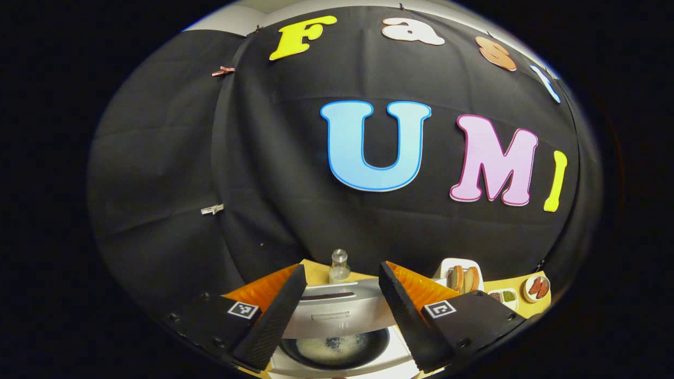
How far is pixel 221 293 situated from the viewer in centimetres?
61.1

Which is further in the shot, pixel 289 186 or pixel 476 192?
pixel 289 186

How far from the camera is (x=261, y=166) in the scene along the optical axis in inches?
23.60

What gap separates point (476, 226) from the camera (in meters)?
0.420

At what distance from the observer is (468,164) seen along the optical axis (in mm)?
395

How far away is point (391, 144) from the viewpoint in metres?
0.457

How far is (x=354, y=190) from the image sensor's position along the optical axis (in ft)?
1.717

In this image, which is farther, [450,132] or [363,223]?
[363,223]

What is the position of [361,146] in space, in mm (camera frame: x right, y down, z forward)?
(72, -143, 484)

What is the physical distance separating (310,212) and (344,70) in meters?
0.558

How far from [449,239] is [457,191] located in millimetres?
187

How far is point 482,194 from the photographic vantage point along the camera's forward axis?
398 mm

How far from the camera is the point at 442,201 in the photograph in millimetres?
450

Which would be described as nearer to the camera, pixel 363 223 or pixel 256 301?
pixel 256 301

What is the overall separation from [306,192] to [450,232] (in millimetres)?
509

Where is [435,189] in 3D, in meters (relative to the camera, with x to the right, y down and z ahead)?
(0.288, -0.002, 0.450)

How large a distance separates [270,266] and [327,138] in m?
0.747
